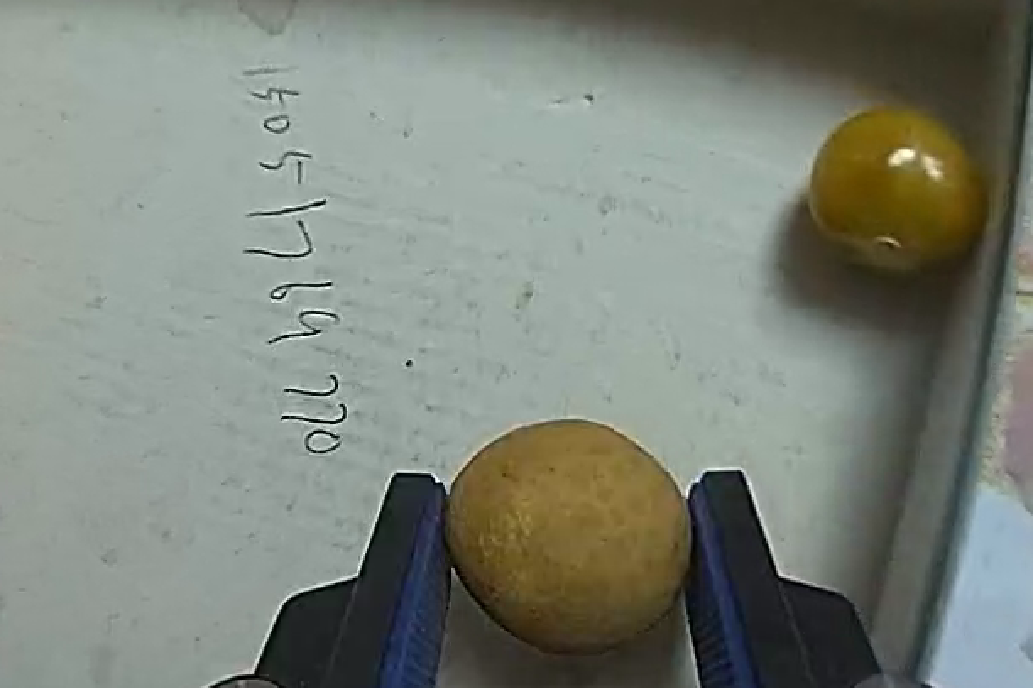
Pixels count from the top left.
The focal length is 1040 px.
The distance from the camera to the small yellow tomato at (901, 202) is 12 centimeters.
The small yellow tomato at (901, 202) has a width of 2 centimeters.
A gripper closing on the tan round fruit at (563, 523) needs an opening of about 3 centimeters.
